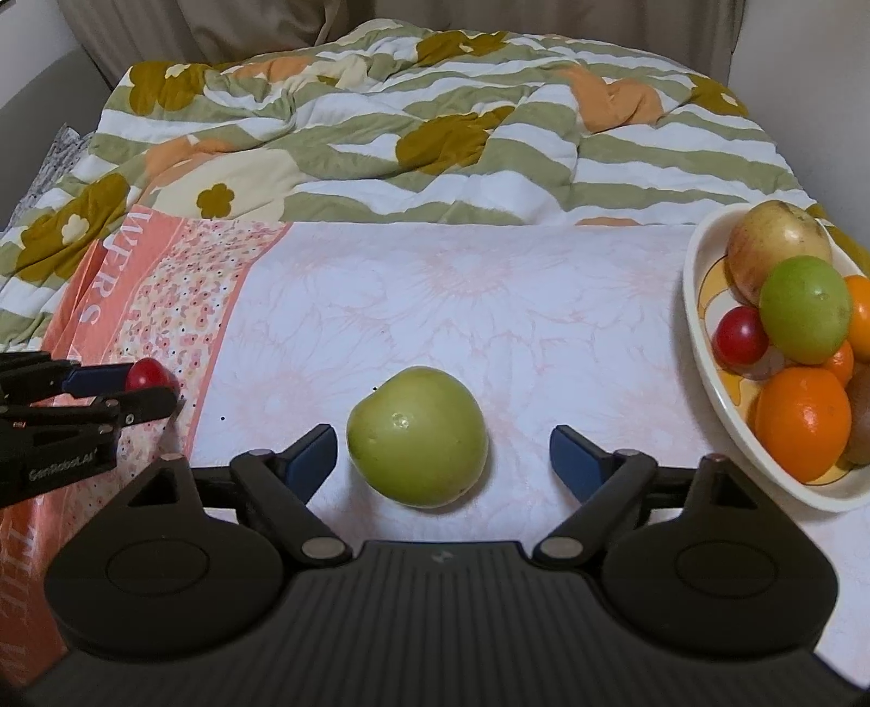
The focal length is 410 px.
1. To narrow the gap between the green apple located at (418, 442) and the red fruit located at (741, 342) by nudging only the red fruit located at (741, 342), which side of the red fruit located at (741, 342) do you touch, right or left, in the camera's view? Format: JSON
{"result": "right"}
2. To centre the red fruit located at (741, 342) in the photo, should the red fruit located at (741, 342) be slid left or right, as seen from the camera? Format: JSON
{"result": "left"}
